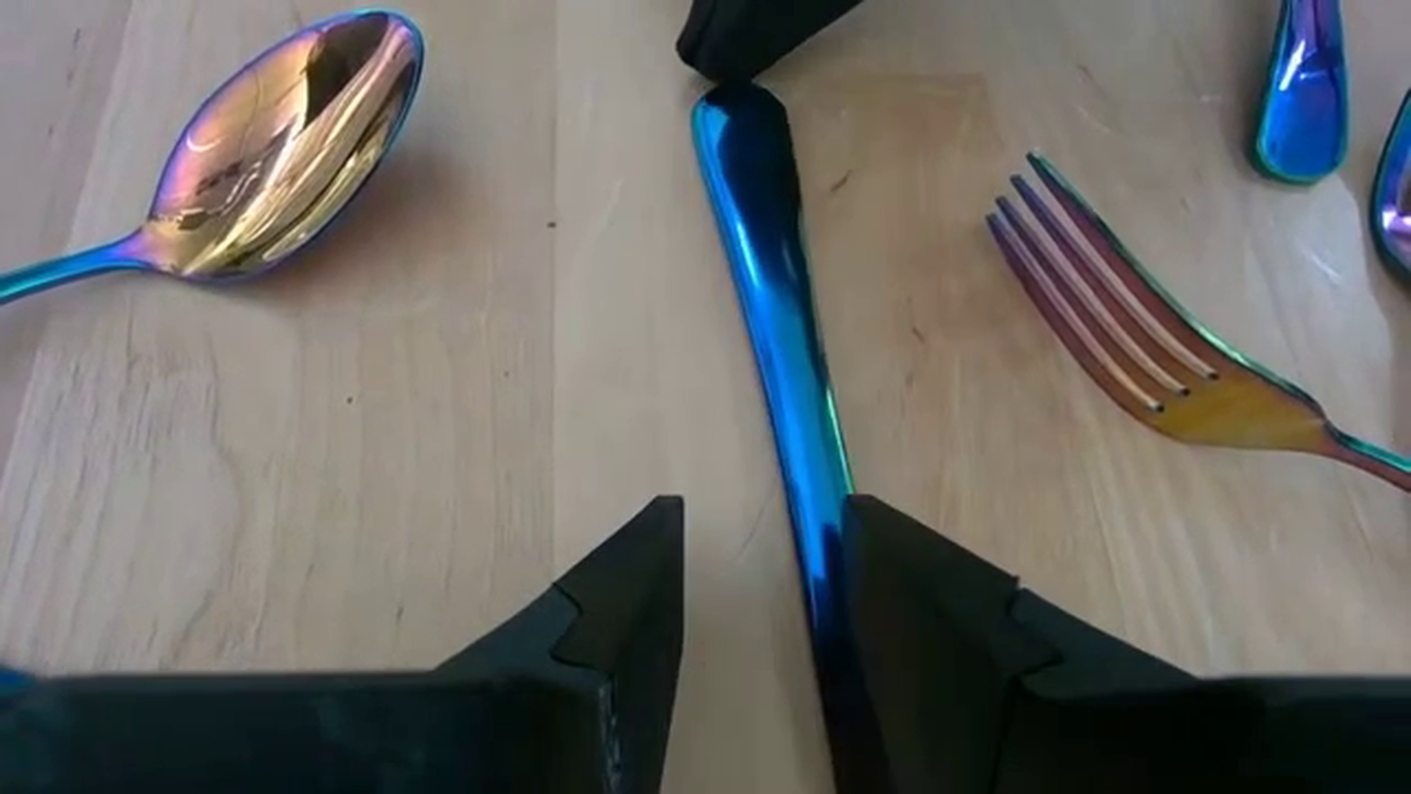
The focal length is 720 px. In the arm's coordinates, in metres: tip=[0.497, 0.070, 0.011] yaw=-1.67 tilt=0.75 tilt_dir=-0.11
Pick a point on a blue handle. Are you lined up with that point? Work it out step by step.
Blue handle: at (777, 376)
Where the gripper would land if lowered straight down: (772, 541)
Error right in the picture ≈ 0.001 m
Error up in the picture ≈ 0.027 m
Picture right, in the arm's axes = (cos(yaw), sin(yaw)) = (cos(-1.67), sin(-1.67)) = (-0.099, -0.995)
Picture up, in the arm's axes = (-sin(yaw), cos(yaw)) = (0.995, -0.099)
Move = error right * picture right + error up * picture up = 0.001 * (-0.099, -0.995) + 0.027 * (0.995, -0.099) = (0.027, -0.004) m
New position = tip + move = (0.497, 0.070) + (0.027, -0.004) = (0.524, 0.066) m
Length of the move = sqrt(0.027^2 + (-0.004)^2) = 0.027 m
Lined up (within 0.02 m)? 0.027 >= 0.02, so no
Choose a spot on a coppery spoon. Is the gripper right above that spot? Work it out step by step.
Coppery spoon: at (276, 142)
Where the gripper would land if lowered straight down: (772, 541)
Error right in the picture ≈ -0.087 m
Error up in the picture ≈ 0.066 m
Picture right, in the arm's axes = (cos(yaw), sin(yaw)) = (cos(-1.67), sin(-1.67)) = (-0.099, -0.995)
Picture up, in the arm's axes = (-sin(yaw), cos(yaw)) = (0.995, -0.099)
Move = error right * picture right + error up * picture up = -0.087 * (-0.099, -0.995) + 0.066 * (0.995, -0.099) = (0.074, 0.080) m
New position = tip + move = (0.497, 0.070) + (0.074, 0.080) = (0.571, 0.150) m
Length of the move = sqrt(0.074^2 + 0.080^2) = 0.109 m
Lined up (within 0.02 m)? 0.109 >= 0.02, so no
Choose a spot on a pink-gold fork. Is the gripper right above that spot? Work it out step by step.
Pink-gold fork: at (1147, 356)
Where the gripper would land if lowered straight down: (772, 541)
Error right in the picture ≈ 0.063 m
Error up in the picture ≈ 0.028 m
Picture right, in the arm's axes = (cos(yaw), sin(yaw)) = (cos(-1.67), sin(-1.67)) = (-0.099, -0.995)
Picture up, in the arm's axes = (-sin(yaw), cos(yaw)) = (0.995, -0.099)
Move = error right * picture right + error up * picture up = 0.063 * (-0.099, -0.995) + 0.028 * (0.995, -0.099) = (0.022, -0.065) m
New position = tip + move = (0.497, 0.070) + (0.022, -0.065) = (0.519, 0.005) m
Length of the move = sqrt(0.022^2 + (-0.065)^2) = 0.069 m
Lined up (within 0.02 m)? 0.069 >= 0.02, so no
